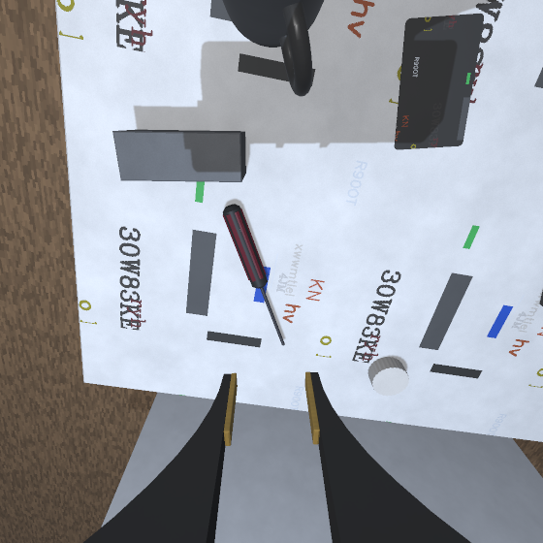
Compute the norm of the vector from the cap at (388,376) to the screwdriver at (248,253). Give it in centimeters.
19.5 cm

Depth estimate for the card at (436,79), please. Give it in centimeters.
24.4 cm

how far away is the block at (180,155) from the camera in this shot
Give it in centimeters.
22.3 cm

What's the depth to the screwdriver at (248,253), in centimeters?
28.5 cm

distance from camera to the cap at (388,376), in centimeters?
34.0 cm

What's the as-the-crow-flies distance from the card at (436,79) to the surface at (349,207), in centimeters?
11.0 cm

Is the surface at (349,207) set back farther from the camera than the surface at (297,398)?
no

